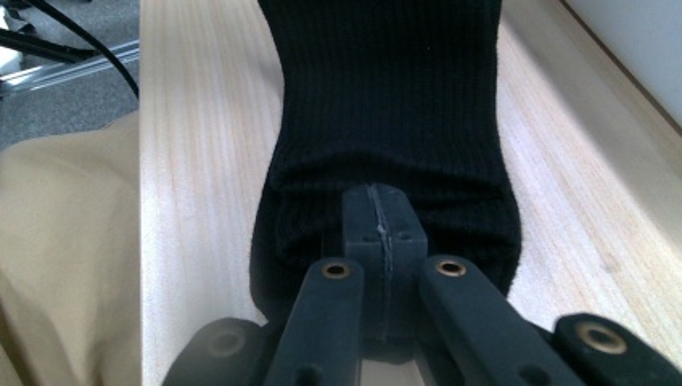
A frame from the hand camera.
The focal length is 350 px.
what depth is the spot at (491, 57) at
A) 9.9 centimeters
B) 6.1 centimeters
A

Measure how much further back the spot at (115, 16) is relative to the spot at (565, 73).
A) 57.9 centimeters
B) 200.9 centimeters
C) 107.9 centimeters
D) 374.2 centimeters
C

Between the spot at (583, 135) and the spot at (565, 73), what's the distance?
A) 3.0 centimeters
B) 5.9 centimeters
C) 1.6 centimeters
A

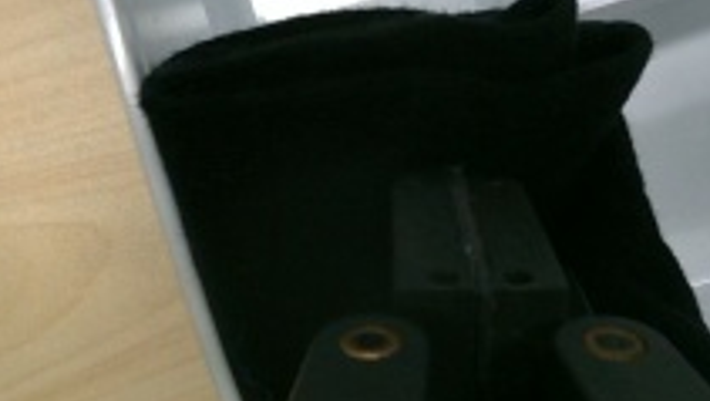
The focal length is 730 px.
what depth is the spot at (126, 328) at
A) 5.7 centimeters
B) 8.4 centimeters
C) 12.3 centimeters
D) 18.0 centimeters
D

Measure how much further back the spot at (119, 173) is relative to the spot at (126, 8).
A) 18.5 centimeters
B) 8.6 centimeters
B

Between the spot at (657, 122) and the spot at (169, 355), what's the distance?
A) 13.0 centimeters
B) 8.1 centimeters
A

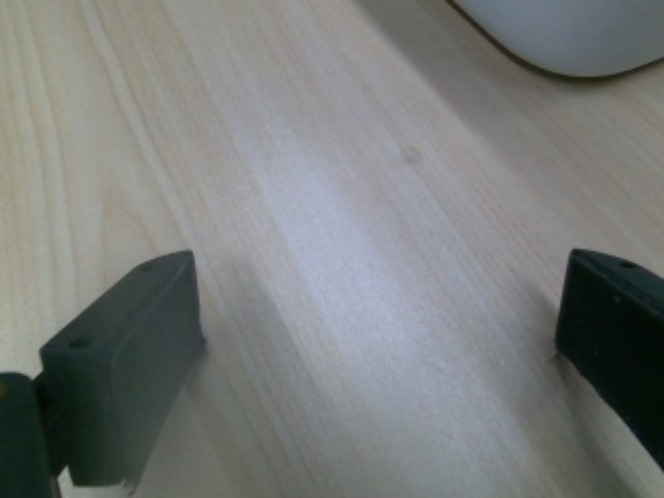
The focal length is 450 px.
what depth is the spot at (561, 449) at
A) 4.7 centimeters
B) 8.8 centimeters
B

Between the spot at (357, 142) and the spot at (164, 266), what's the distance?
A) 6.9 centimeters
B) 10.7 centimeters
A

